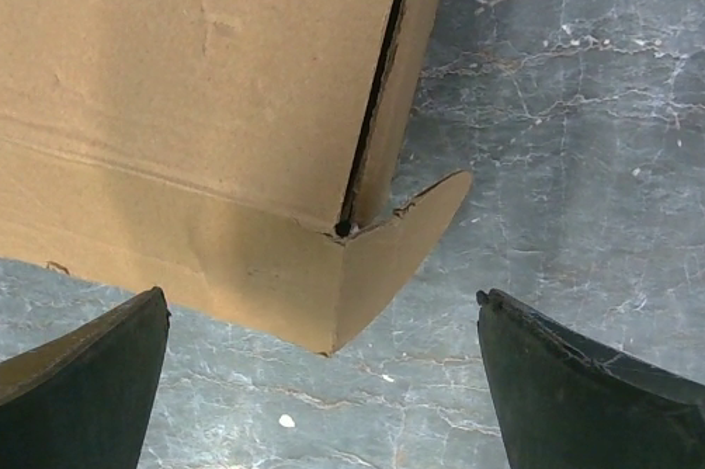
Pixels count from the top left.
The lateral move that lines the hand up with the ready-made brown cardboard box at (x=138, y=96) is 47 mm left.
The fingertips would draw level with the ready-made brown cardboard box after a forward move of 38 mm.
